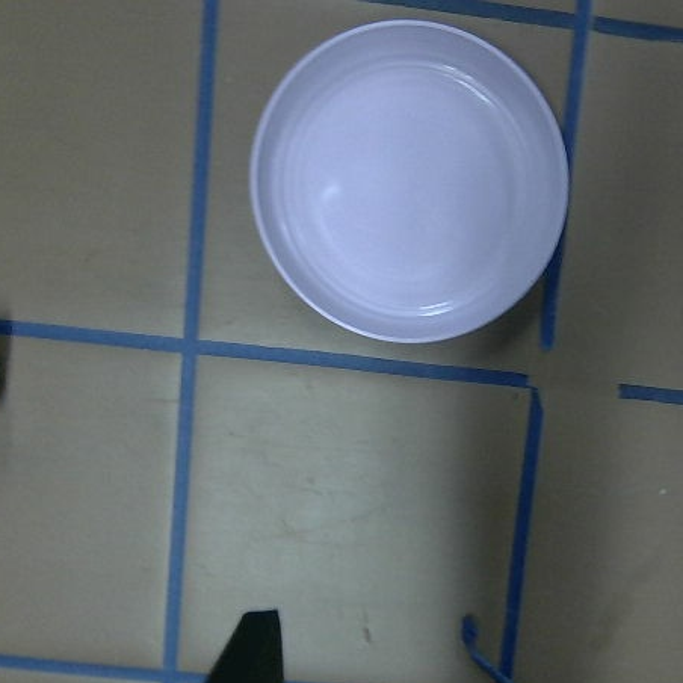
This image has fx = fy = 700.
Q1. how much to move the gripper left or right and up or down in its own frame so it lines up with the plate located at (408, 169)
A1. Shift 3.7 centimeters to the left and 15.4 centimeters up.

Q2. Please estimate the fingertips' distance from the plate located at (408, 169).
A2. The gap is 35.7 centimeters.

